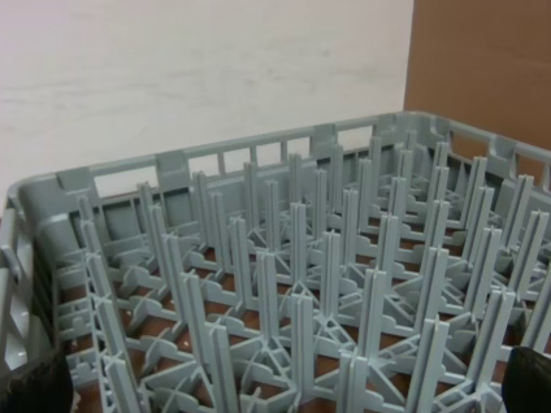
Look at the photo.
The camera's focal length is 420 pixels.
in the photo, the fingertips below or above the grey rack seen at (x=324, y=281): below
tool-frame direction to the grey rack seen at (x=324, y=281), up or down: down
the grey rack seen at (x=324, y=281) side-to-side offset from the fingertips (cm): right: 2.6
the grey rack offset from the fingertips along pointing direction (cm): 21.6
